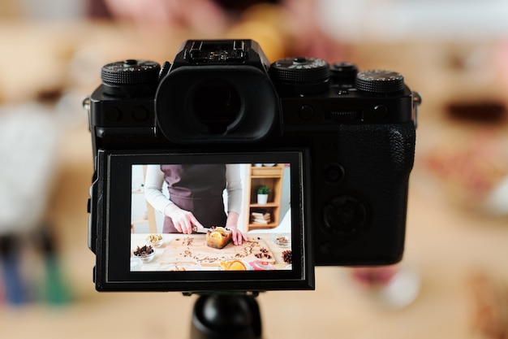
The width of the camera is 12.6 cm.
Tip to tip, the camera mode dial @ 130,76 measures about 2.3 cm.
